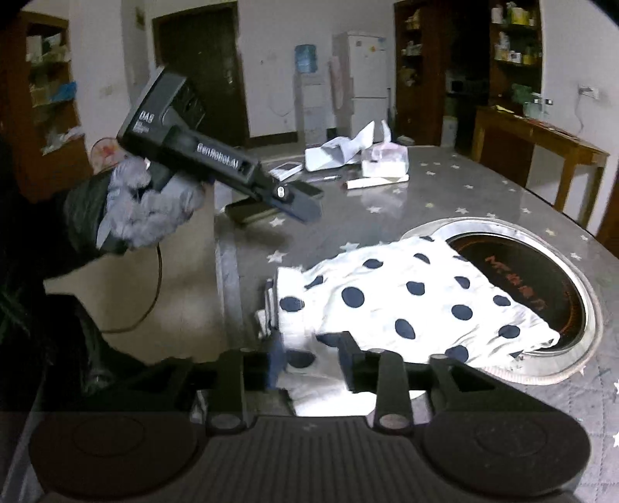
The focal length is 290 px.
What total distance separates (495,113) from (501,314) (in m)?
1.74

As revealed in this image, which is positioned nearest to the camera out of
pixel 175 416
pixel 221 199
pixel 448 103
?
pixel 175 416

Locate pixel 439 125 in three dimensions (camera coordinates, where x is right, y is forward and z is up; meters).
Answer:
(1.665, 3.073, 1.835)

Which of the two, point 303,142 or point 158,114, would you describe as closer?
point 158,114

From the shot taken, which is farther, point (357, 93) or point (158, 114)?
point (357, 93)

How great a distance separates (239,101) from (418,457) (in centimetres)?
389.5

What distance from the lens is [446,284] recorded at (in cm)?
26.8

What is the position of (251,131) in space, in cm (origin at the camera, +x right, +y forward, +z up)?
(-75.7, 340.3, 179.5)

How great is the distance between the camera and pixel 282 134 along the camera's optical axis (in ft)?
11.46

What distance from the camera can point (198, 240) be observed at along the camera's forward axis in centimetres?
198.6

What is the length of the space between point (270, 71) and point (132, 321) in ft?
10.60

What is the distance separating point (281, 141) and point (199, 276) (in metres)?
2.58

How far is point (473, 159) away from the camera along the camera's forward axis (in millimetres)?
1616

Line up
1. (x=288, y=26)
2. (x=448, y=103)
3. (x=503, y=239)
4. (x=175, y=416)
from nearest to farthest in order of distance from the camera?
(x=175, y=416), (x=503, y=239), (x=288, y=26), (x=448, y=103)

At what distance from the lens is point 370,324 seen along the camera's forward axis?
22.1 centimetres

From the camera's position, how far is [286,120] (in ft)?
11.10

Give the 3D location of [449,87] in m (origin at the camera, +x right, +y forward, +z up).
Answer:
(1.938, 3.051, 2.513)

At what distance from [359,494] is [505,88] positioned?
10.148 feet

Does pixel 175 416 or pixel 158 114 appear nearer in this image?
pixel 175 416

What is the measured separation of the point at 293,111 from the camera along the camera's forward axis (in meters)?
3.32

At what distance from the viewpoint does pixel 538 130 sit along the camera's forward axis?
3.449 ft

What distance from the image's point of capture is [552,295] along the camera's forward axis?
0.923 ft

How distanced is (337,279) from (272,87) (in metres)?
3.68
